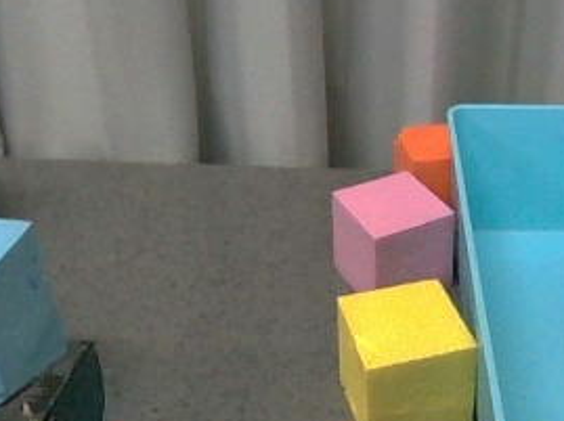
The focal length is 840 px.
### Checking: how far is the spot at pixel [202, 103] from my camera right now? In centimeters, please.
72.5 centimeters

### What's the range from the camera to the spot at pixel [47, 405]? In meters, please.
0.088 meters

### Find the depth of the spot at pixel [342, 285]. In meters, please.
0.562 meters

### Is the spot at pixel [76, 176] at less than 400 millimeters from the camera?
No

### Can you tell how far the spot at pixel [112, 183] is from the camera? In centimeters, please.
69.4 centimeters

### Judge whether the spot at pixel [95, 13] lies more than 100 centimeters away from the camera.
No

